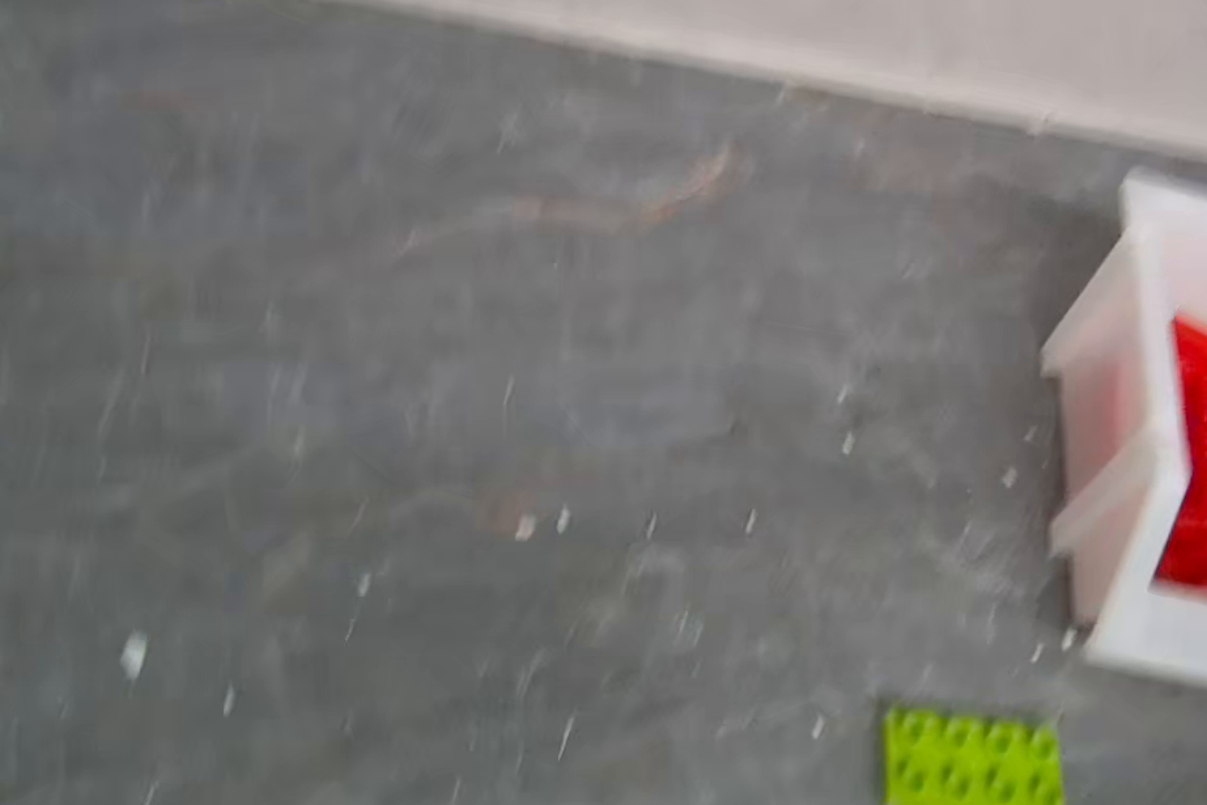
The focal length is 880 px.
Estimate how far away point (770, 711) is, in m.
0.31
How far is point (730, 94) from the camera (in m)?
0.46
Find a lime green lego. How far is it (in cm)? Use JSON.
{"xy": [965, 766], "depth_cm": 30.4}
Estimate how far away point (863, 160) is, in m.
0.45
